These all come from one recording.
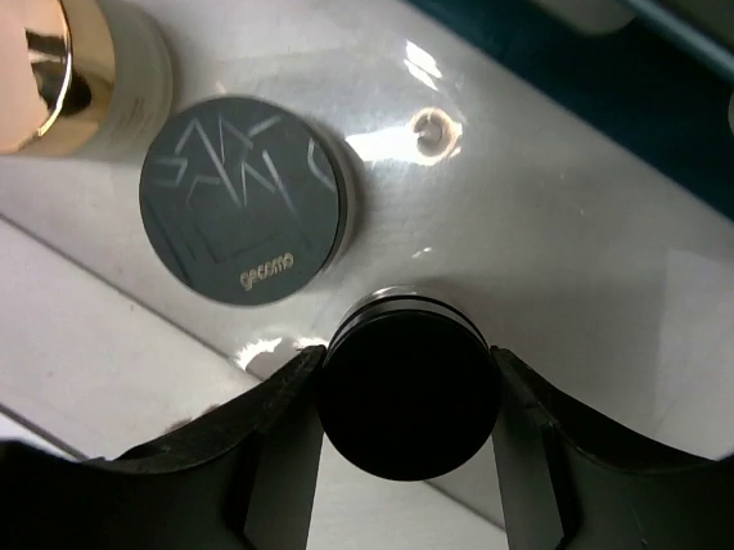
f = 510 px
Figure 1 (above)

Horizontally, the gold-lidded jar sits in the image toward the left.
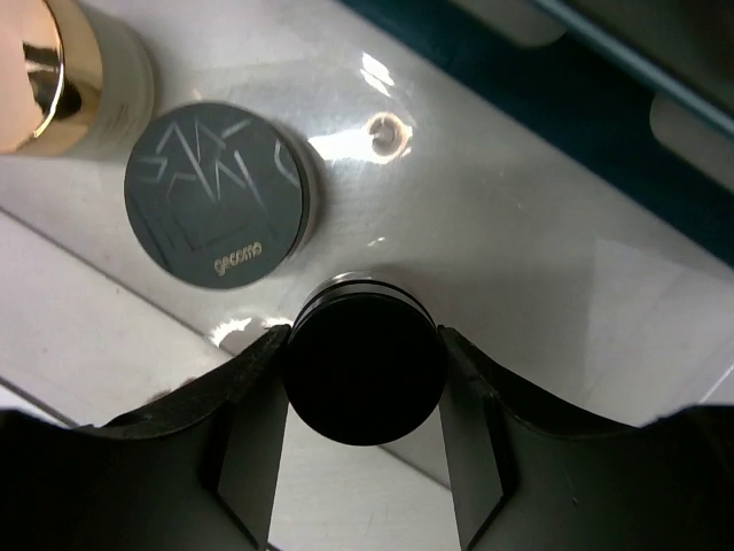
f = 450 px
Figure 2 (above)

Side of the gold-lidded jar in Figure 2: left.
